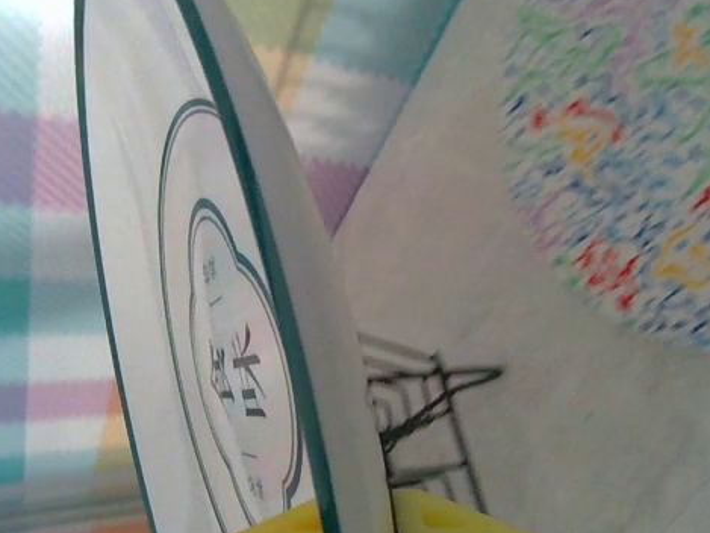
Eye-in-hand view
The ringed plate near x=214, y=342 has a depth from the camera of 15.5 centimetres.
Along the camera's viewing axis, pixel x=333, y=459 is 5.6 centimetres out.
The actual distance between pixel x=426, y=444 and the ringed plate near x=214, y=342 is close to 30.4 centimetres.
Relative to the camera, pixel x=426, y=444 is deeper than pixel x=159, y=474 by 22.0 centimetres.
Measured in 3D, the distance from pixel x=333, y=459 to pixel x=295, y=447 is 6.5 centimetres.
